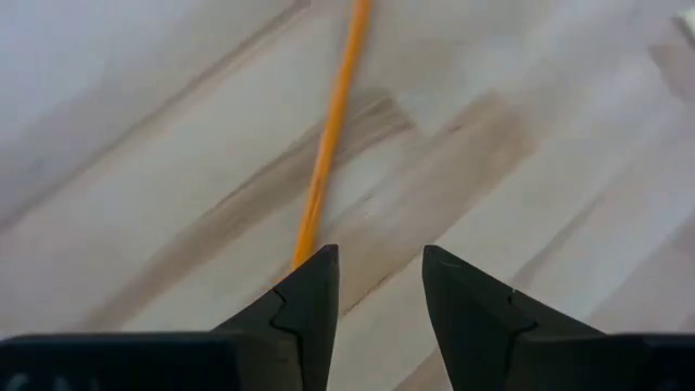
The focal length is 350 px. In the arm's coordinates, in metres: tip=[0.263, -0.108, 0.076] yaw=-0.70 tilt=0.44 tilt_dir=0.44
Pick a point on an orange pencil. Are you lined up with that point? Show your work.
Orange pencil: at (312, 205)
Spot straight below the gripper: (342, 243)
Offset right in the picture ≈ -0.016 m
Offset up in the picture ≈ 0.019 m
Picture right, in the arm's axes = (cos(yaw), sin(yaw)) = (cos(-0.70), sin(-0.70)) = (0.765, -0.644)
Picture up, in the arm's axes = (-sin(yaw), cos(yaw)) = (0.644, 0.765)
Move = offset right * picture right + offset up * picture up = -0.016 * (0.765, -0.644) + 0.019 * (0.644, 0.765) = (0.000, 0.025) m
Target = tip + move = (0.263, -0.108) + (0.000, 0.025) = (0.263, -0.083) m
Length of the move = sqrt(0.000^2 + 0.025^2) = 0.025 m
Lined up (within 0.02 m)? 0.025 >= 0.02, so no
